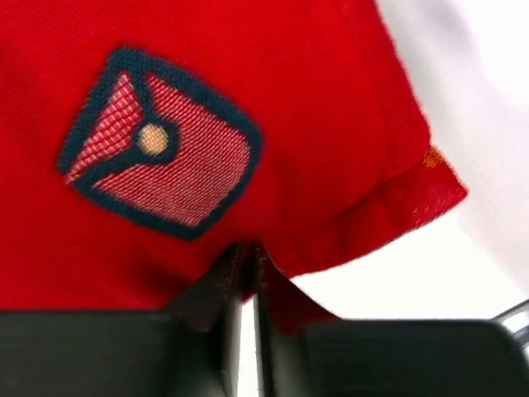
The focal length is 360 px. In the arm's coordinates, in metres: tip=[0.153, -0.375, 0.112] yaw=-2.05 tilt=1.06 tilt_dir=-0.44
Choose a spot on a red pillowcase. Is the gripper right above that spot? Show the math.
Red pillowcase: at (310, 123)
Spot straight below the gripper: (244, 251)
Offset right in the picture ~ 0.027 m
Offset up in the picture ~ 0.042 m
Picture right, in the arm's axes = (cos(yaw), sin(yaw)) = (cos(-2.05), sin(-2.05)) = (-0.461, -0.887)
Picture up, in the arm's axes = (-sin(yaw), cos(yaw)) = (0.887, -0.461)
Move = offset right * picture right + offset up * picture up = 0.027 * (-0.461, -0.887) + 0.042 * (0.887, -0.461) = (0.025, -0.043) m
Goal = tip + move = (0.153, -0.375) + (0.025, -0.043) = (0.178, -0.418) m
Length of the move = sqrt(0.025**2 + (-0.043)**2) = 0.050 m
Lined up (within 0.02 m)? 0.050 >= 0.02, so no
